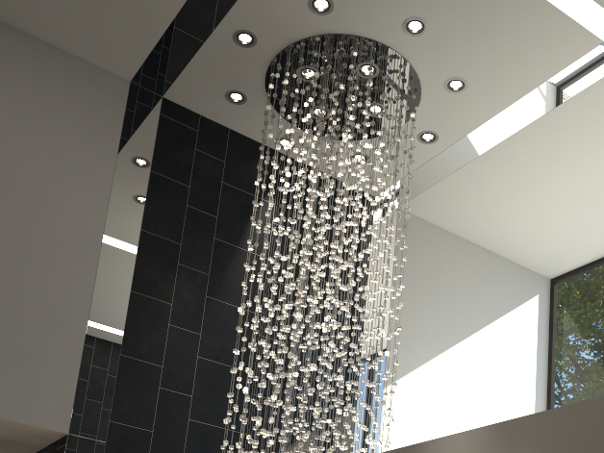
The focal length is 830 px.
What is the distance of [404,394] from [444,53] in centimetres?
310

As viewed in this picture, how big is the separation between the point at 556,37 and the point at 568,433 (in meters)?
2.94

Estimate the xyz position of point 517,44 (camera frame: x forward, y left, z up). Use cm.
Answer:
(682, -163, 131)

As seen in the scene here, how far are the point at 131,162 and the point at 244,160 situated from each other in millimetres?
1132

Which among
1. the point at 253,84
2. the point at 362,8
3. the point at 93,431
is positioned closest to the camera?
the point at 93,431

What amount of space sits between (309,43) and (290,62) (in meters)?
0.26

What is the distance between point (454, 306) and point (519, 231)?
1051mm

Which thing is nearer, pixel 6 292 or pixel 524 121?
pixel 6 292

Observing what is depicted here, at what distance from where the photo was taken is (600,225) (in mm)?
8823

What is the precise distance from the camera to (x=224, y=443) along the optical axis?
227 inches

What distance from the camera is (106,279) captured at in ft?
22.5

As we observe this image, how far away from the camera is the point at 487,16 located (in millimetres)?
6628

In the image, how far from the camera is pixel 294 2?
6.73 meters

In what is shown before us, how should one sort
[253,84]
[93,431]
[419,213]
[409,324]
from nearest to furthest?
[93,431] < [253,84] < [409,324] < [419,213]

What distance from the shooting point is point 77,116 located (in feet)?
23.9

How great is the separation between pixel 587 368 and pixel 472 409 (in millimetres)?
1416

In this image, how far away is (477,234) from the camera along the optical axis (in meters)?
9.23

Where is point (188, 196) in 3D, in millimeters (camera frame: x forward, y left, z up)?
(7580, 991, 235)

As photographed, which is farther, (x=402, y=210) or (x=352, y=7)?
(x=402, y=210)

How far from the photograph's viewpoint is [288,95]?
7.62m

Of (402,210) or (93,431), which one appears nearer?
(93,431)

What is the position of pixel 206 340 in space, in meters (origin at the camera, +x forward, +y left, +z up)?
(7.12, 0.82, -0.96)

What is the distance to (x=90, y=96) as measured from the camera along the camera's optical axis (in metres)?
7.43
